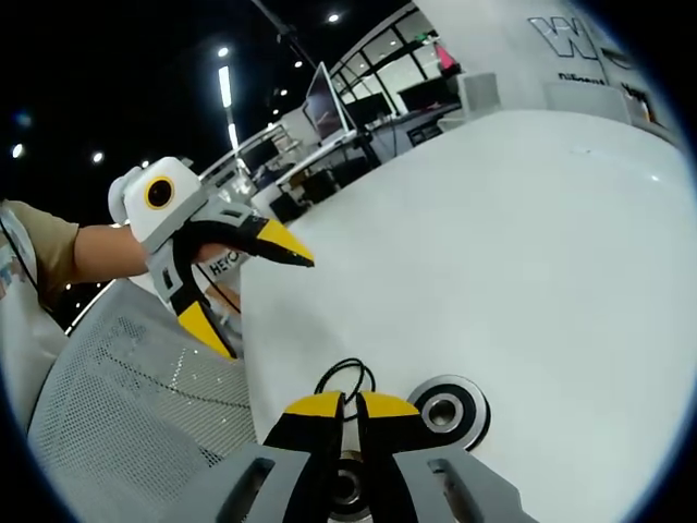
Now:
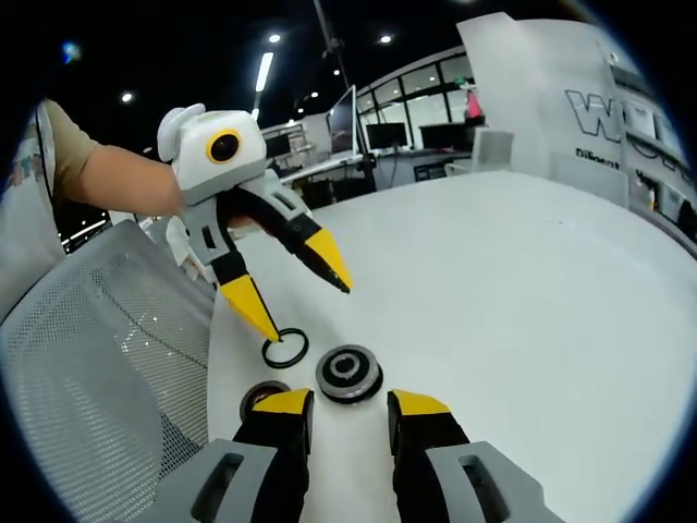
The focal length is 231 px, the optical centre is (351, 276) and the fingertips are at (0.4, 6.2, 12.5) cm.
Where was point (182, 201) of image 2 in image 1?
[146, 251]
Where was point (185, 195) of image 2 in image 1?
[146, 246]
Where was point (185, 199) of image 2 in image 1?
[147, 249]
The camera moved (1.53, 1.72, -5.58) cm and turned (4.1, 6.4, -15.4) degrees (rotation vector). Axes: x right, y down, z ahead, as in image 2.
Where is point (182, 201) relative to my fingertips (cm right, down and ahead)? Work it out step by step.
Match in image 1: (146, 251)
Lens distortion: noticeable, but triangulation still works here
Without the rotation = (146, 251) rotated by (-4.1, -6.4, 15.4) degrees = (112, 203)
Parallax in x = 112 − 182 = -70 px
Pixels from centre = 112 − 351 = -239 px
Depth = (focal length × move right − pixels from centre × move ahead) / parallax = (231 × 1.53 − (-239) × (-5.58)) / (-70) = (353.43 − 1333.62) / (-70) = -980.19 / (-70) = 14.0 cm
Right of the camera ≈ -13.4 cm
Down from the camera ≈ -6.0 cm
From the fingertips = (right, down, depth) − fingertips = (-13.4, -6.0, 14.0) − (0.4, 6.2, 12.5) = (-13.8, -12.2, 1.5) cm
Would closing now pinch that exact spot? no
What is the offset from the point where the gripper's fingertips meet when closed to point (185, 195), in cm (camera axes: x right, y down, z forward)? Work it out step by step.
Match in image 1: (146, 246)
Lens distortion: noticeable, but triangulation still works here
Without the rotation = (146, 246) rotated by (-4.1, -6.4, 15.4) degrees = (114, 198)
Parallax in x = 114 − 185 = -71 px
Pixels from centre = 114 − 351 = -237 px
Depth = (focal length × move right − pixels from centre × move ahead) / parallax = (231 × 1.53 − (-237) × (-5.58)) / (-71) = (353.43 − 1322.46) / (-71) = -969.03 / (-71) = 13.6 cm
Right of the camera ≈ -12.7 cm
Down from the camera ≈ -6.2 cm
From the fingertips = (right, down, depth) − fingertips = (-12.7, -6.2, 13.6) − (0.4, 6.2, 12.5) = (-13.1, -12.4, 1.1) cm
Would closing now pinch that exact spot? no
